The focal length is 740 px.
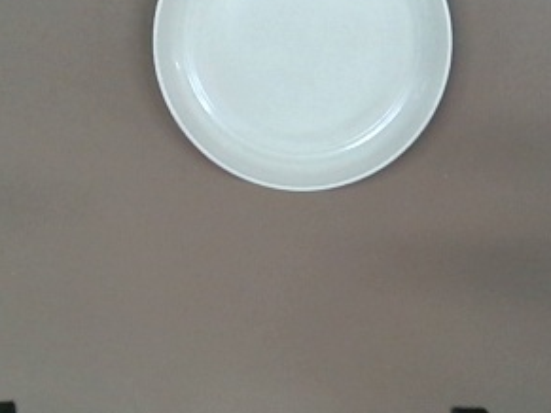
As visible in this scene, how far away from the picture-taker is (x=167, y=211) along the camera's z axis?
21.75 inches

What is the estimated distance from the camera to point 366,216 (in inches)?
21.44

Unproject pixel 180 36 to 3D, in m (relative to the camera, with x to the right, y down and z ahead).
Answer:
(-0.064, -0.116, 0.495)

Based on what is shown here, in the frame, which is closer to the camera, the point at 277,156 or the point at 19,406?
the point at 277,156

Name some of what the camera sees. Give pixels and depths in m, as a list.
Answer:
- beige plate [300,44]: 0.500 m

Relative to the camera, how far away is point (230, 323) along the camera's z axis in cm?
58.1

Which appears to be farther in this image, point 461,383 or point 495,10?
point 461,383

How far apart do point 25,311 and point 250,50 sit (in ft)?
0.907

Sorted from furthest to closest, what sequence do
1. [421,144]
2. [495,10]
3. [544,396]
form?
1. [544,396]
2. [421,144]
3. [495,10]

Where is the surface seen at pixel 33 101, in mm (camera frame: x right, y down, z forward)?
(-175, -77, 529)

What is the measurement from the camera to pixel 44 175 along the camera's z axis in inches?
21.60

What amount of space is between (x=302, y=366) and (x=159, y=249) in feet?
0.481

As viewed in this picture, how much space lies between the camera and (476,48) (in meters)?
0.498

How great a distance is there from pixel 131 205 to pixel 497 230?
27.3 centimetres

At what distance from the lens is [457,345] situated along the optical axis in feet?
1.891

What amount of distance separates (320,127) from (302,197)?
0.056 meters

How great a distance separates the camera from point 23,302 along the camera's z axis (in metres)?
0.586

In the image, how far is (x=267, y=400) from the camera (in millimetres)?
603
